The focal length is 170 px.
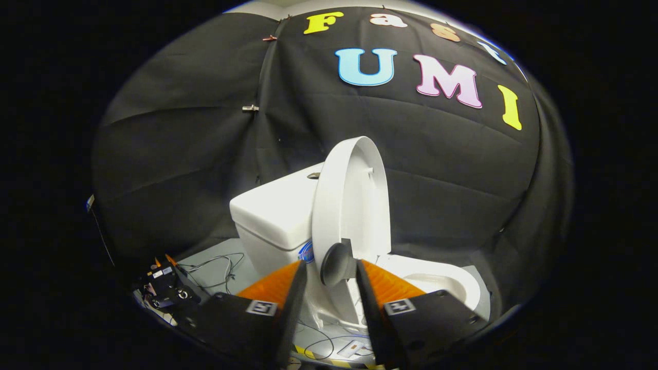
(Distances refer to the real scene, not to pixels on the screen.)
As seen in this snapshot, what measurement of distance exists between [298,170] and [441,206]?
796 millimetres

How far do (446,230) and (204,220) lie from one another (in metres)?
1.38

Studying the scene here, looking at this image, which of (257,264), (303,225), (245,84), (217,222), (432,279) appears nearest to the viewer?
(303,225)

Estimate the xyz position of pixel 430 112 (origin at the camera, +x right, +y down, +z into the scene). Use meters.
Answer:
(0.419, -0.395, 0.563)

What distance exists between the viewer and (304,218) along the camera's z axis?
0.15 meters

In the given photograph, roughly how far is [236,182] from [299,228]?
3.147 ft

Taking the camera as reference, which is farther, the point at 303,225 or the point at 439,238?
the point at 439,238

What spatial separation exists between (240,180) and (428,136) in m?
1.06

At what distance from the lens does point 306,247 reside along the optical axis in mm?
162

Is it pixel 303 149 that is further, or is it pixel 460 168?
pixel 303 149

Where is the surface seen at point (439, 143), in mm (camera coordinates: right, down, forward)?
(459, -244, 601)

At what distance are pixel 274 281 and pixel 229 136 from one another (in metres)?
0.96

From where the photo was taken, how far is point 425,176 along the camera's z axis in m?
0.68

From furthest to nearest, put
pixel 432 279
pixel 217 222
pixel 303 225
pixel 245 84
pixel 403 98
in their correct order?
pixel 217 222 > pixel 245 84 > pixel 403 98 > pixel 432 279 > pixel 303 225

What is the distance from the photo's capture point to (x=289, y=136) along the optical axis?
86.3cm

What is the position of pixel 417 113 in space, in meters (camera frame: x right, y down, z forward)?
(0.360, -0.387, 0.590)

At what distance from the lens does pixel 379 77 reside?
581 mm

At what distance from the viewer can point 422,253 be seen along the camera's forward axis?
81.4cm

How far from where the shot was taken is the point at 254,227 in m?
0.16

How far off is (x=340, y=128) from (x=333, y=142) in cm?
8.5

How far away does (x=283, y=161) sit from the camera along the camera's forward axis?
960mm

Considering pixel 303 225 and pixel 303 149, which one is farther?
pixel 303 149

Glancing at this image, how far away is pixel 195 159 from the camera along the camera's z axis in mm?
642
